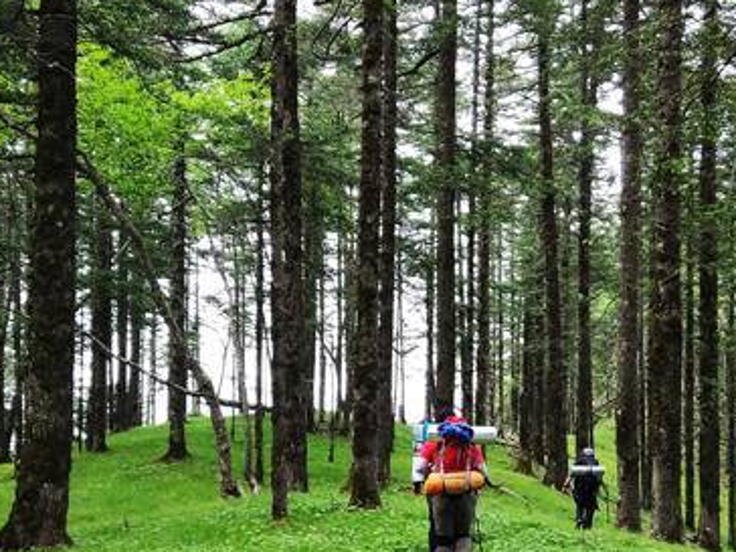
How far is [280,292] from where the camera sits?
15.2 metres

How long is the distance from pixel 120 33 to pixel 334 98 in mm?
22343

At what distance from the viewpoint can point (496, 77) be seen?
30148 mm

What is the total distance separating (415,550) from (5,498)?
21000mm

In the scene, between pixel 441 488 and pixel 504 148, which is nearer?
pixel 441 488

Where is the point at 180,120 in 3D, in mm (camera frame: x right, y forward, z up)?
(-5433, 24972, 4474)

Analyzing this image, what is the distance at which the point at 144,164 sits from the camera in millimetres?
26318

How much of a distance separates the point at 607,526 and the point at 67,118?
1481cm

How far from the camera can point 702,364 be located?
18525 millimetres

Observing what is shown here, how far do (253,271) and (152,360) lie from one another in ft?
84.8

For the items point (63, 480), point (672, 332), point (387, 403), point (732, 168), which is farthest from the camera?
point (387, 403)

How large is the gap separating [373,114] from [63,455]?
8.51 metres

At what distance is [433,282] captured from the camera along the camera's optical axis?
124ft

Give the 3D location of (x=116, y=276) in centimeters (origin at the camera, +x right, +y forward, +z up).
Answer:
(-906, 3043, -6)

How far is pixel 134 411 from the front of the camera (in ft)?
168

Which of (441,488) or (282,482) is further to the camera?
(282,482)

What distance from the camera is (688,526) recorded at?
35547mm

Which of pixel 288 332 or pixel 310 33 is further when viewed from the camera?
pixel 310 33

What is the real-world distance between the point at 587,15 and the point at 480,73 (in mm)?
12925

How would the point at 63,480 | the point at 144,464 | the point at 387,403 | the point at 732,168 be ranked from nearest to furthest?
the point at 63,480 → the point at 732,168 → the point at 387,403 → the point at 144,464

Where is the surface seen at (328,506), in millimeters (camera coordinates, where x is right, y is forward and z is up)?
(-777, 16172, -4569)

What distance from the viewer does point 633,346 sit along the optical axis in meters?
18.2

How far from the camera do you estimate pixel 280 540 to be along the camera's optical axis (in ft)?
42.0
